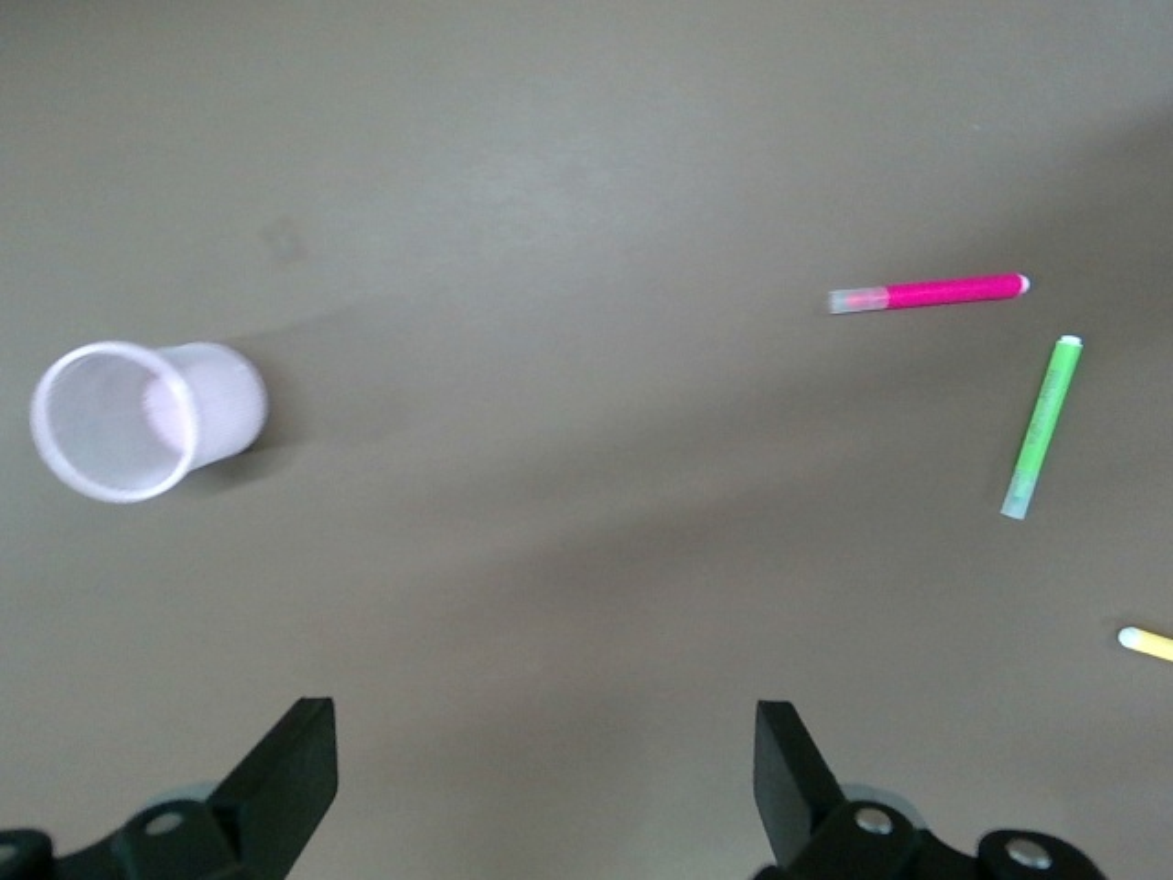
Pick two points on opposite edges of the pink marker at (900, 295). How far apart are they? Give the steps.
Physical span ≈ 13.4 cm
Endpoints: (828, 302), (1029, 285)
Apparent span = √((1029 - 828)² + (302 - 285)²) = 202 px
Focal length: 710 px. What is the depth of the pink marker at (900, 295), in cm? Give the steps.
Distance from the camera = focal length · physical span / apparent span = 710 · 13.4 / 202 = 47.1 cm
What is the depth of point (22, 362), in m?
0.48
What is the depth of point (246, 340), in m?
0.47
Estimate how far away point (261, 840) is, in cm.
11.8
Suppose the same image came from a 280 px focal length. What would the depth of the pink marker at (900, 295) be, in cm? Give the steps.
Distance from the camera = focal length · physical span / apparent span = 280 · 13.4 / 202 = 18.6 cm
